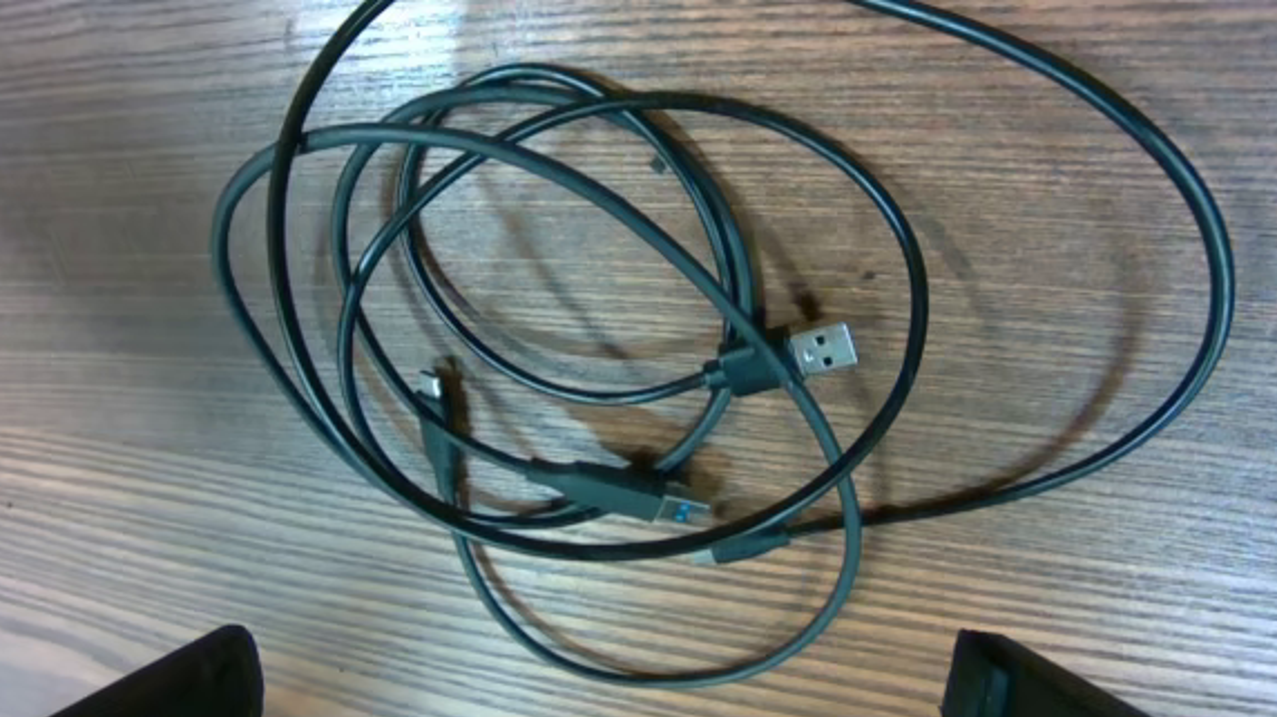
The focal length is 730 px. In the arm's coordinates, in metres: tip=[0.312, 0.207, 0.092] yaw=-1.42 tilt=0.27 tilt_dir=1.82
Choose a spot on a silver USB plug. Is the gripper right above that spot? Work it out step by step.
Silver USB plug: pixel (822, 354)
Spot straight below the gripper: (719, 382)
Error right in the image ≈ 0.023 m
Error up in the image ≈ 0.010 m
Image right, in the arm's axes = (cos(yaw), sin(yaw)) = (cos(-1.42), sin(-1.42)) = (0.150, -0.989)
Image up, in the arm's axes = (-sin(yaw), cos(yaw)) = (0.989, 0.150)
Move = error right · image right + error up · image up = 0.023 · (0.150, -0.989) + 0.010 · (0.989, 0.150) = (0.013, -0.021) m
Goal = tip + move = (0.312, 0.207) + (0.013, -0.021) = (0.325, 0.186) m
Length of the move = √(0.013² + (-0.021)²) = 0.025 m
Lined up (within 0.02 m)? 0.025 ≥ 0.02, so no
